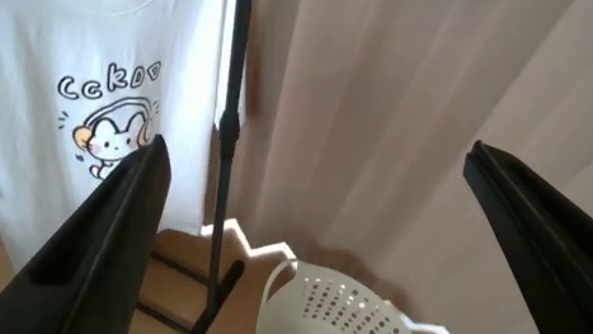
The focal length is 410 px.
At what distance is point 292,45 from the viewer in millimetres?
830

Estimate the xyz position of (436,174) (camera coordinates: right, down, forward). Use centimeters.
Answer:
(30.3, 1.7, 90.2)

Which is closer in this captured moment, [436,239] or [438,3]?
[438,3]

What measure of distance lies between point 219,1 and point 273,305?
75.0cm

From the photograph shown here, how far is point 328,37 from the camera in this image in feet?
2.623

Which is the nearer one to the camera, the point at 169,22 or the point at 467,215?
the point at 169,22

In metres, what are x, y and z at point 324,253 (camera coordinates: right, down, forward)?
(0.085, 0.265, 1.261)

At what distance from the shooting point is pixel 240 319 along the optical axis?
1.211 metres

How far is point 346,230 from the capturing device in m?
1.149

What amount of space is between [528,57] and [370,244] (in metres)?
0.633

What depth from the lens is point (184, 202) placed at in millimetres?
934

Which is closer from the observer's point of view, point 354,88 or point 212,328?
point 354,88

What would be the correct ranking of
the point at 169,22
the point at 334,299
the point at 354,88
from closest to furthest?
the point at 169,22 → the point at 354,88 → the point at 334,299

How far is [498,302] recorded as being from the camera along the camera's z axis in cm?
105.7

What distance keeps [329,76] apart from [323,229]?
0.493m

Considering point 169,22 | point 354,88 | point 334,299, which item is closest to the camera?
point 169,22

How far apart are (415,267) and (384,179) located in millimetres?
301

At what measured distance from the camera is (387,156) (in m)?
0.929

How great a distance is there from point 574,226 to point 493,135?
72.9 cm

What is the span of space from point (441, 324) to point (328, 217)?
1.568 feet

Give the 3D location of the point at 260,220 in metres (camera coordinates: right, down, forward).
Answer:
(-0.113, 0.169, 1.299)

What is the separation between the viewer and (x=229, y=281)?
1264 millimetres

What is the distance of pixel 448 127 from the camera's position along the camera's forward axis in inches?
32.23
